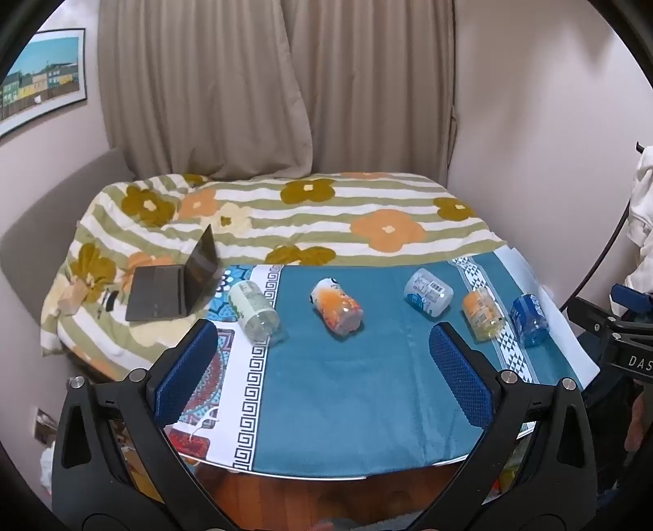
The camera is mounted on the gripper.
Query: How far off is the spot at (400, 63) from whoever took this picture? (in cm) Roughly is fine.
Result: About 113 centimeters
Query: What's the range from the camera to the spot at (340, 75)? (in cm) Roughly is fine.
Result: About 117 centimeters
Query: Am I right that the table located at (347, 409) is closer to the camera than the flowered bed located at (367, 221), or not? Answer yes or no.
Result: Yes
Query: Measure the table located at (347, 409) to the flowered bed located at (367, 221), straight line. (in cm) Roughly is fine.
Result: About 80 centimeters
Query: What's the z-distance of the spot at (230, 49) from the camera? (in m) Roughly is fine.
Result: About 0.97 meters
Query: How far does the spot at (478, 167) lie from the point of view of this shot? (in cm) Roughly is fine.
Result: About 115 centimeters
